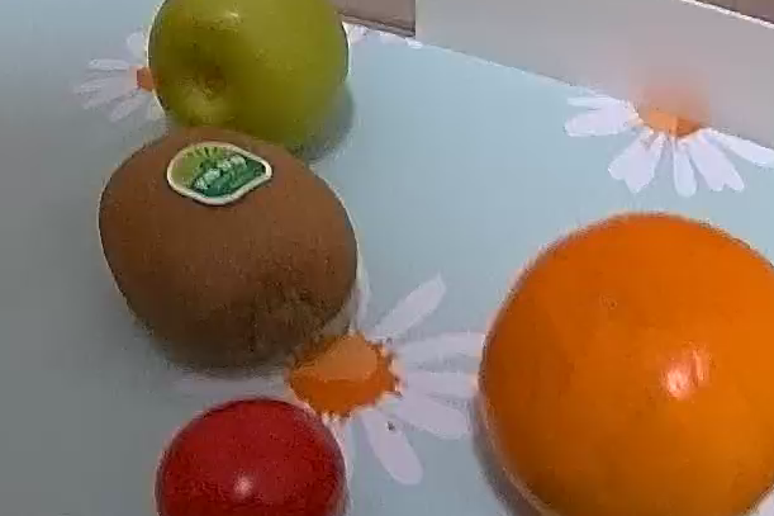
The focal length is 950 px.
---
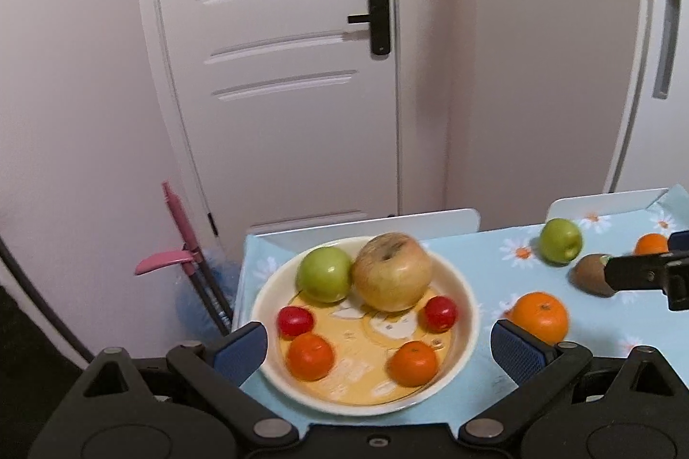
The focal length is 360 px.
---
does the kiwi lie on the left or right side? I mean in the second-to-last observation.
left
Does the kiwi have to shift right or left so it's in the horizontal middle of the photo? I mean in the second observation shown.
left
